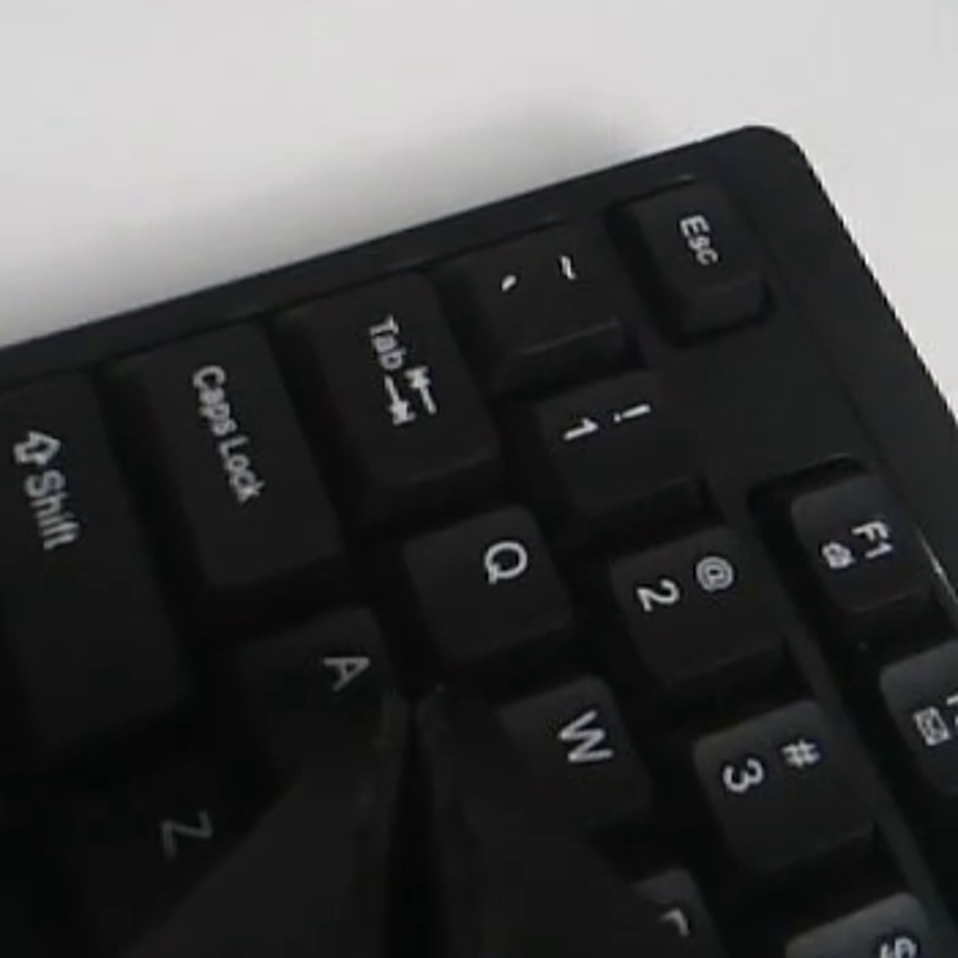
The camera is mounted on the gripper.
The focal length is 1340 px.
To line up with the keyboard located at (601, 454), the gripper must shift right.
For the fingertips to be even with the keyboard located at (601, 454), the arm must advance 1.2 inches.
